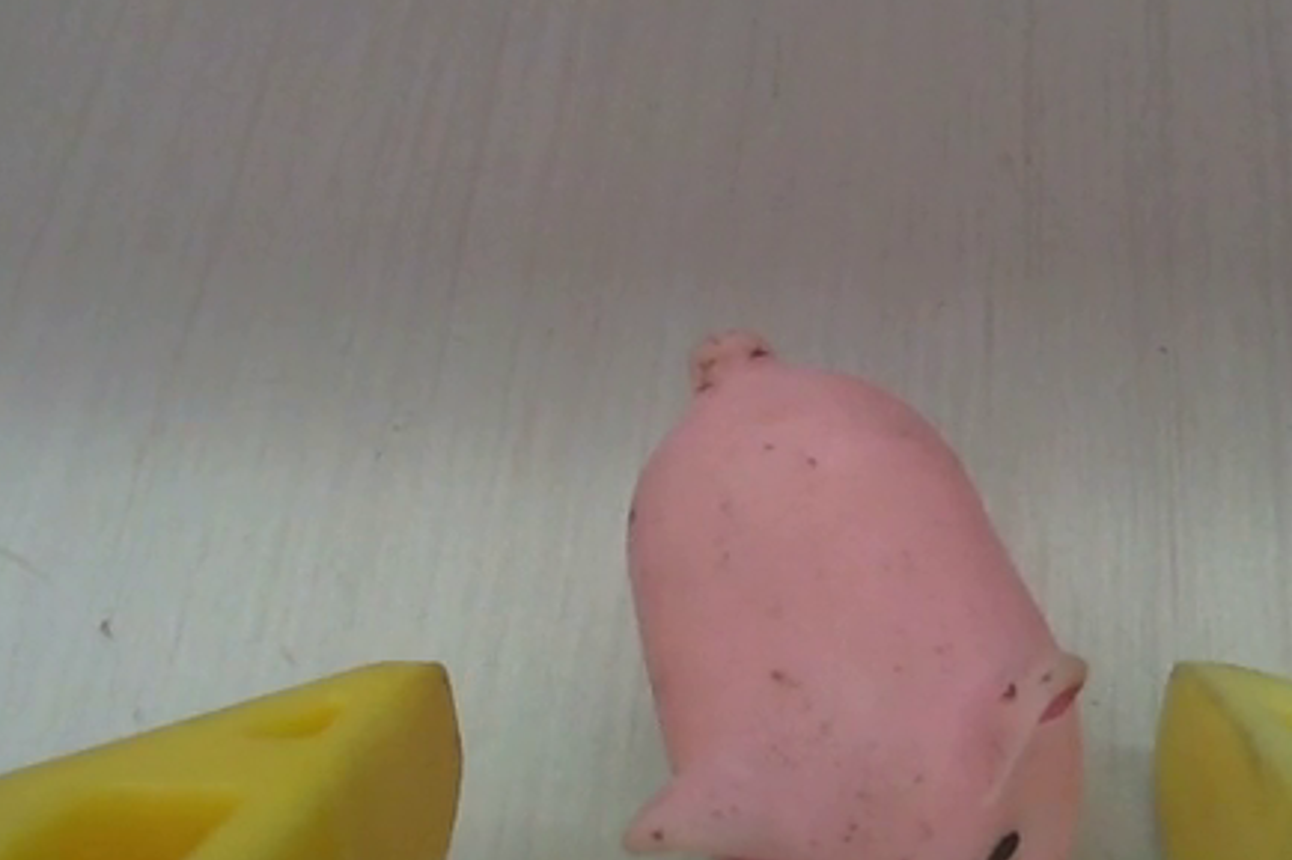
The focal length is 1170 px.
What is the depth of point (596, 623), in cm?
11.3
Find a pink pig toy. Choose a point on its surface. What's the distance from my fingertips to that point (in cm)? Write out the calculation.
Where the fingertips would meet: pixel (808, 721), depth ≈ 9.4 cm
Pink pig toy: pixel (861, 674), depth ≈ 7.5 cm
Forward = object depth − fingertip depth = 7.5 − 9.4 = -1.9 cm
Right of the fingertips ≈ 0.3 cm
Down from the fingertips ≈ -1.0 cm
Distance = √(forward² + right² + down²) = √((-1.9)² + 0.3² + (-1.0)²) = 2.2 cm
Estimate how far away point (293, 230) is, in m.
0.137
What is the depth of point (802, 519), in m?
0.080
